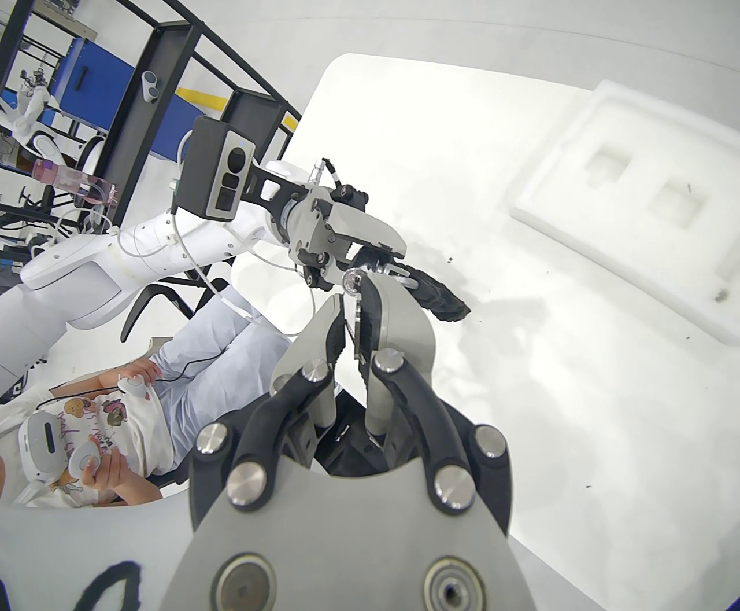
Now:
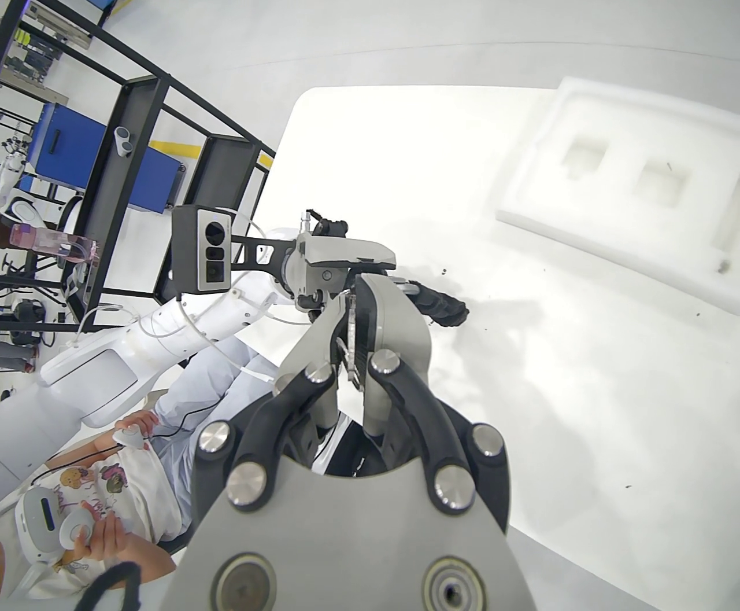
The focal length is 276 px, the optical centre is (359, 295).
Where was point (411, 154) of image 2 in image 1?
[437, 137]
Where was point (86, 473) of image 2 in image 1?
[89, 404]
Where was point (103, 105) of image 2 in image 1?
[133, 46]
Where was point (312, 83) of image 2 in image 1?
[348, 46]
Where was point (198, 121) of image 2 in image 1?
[227, 73]
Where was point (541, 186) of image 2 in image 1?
[560, 189]
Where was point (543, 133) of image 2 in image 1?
[571, 135]
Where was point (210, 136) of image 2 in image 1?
[236, 90]
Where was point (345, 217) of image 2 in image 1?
[362, 193]
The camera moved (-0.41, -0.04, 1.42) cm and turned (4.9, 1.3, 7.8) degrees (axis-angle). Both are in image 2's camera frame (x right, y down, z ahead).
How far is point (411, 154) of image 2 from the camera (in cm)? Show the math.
Same point in image 1: (437, 137)
Lens distortion: small
Corrected for the turn = (437, 137) rotated by (-4.9, -1.3, -7.8) degrees = (408, 160)
Disparity in y = 160 - 154 = 6 px, too small to triangulate
Depth ≈ 48.9 cm
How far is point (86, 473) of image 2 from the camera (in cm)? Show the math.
Same point in image 1: (89, 404)
Lens distortion: too large to triangulate
Depth ≈ 59.6 cm
